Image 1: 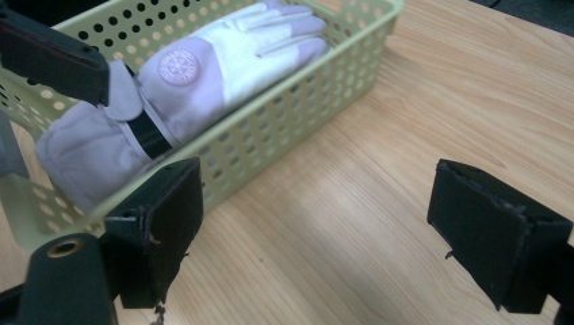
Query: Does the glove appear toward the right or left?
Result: left
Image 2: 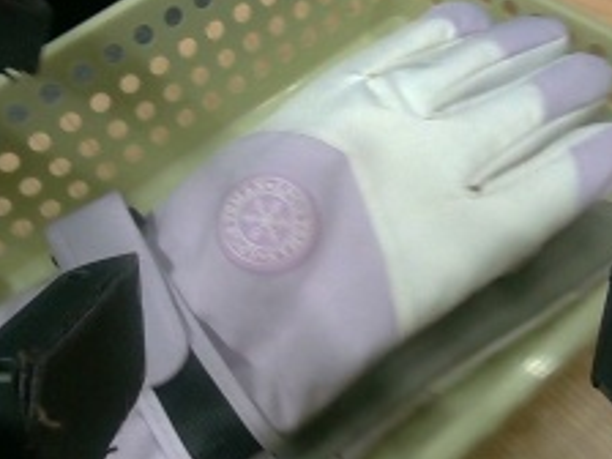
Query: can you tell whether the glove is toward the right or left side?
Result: right
